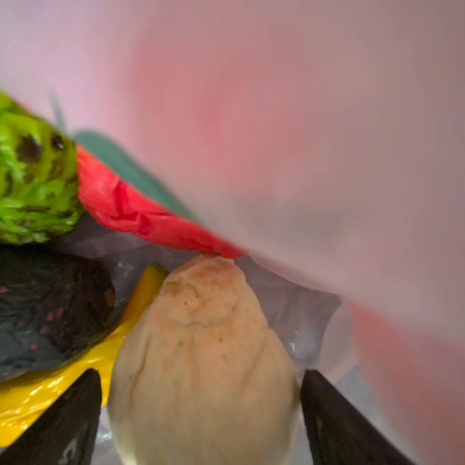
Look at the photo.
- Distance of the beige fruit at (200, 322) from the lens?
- 8.3 centimeters from the camera.
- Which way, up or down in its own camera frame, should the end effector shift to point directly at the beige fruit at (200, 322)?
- I'd say up.
